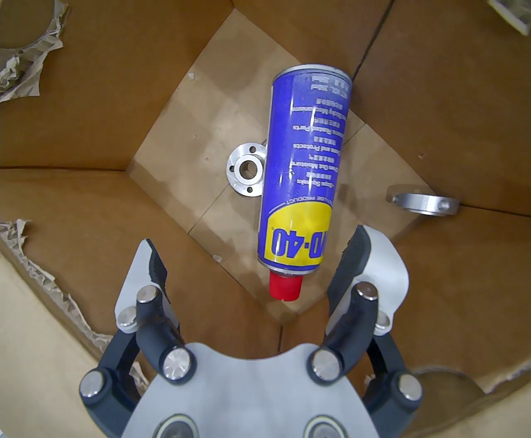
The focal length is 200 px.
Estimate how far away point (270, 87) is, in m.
0.20
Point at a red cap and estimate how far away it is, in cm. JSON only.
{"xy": [286, 288], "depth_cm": 19.1}
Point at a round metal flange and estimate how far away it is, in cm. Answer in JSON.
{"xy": [244, 168], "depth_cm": 22.2}
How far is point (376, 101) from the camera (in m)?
0.16
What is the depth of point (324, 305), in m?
0.23
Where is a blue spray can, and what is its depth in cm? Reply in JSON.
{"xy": [307, 166], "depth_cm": 15.4}
